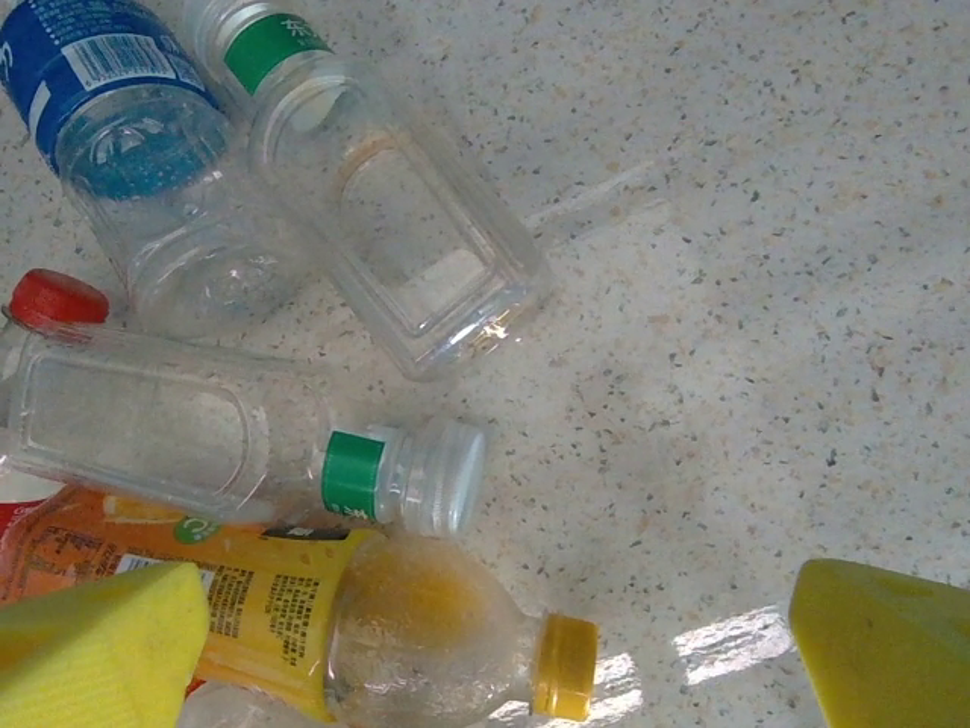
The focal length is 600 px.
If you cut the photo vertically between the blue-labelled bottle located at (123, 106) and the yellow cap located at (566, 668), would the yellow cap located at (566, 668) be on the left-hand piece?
No.

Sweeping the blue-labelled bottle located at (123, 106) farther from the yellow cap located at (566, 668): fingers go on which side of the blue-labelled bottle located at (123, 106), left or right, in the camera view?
Right.

